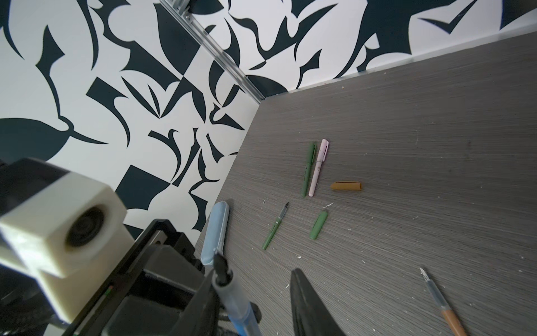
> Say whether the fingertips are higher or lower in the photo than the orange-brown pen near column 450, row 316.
Higher.
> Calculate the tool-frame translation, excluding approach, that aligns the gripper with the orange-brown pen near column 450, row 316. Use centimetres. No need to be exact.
23 centimetres right, 15 centimetres down.
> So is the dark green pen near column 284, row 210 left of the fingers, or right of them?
Right.
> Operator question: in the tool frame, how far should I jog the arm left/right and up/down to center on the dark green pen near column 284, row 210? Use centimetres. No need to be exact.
7 centimetres right, 20 centimetres down.
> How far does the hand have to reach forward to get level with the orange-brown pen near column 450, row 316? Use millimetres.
About 61 millimetres.
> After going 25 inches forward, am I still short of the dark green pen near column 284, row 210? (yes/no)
No.
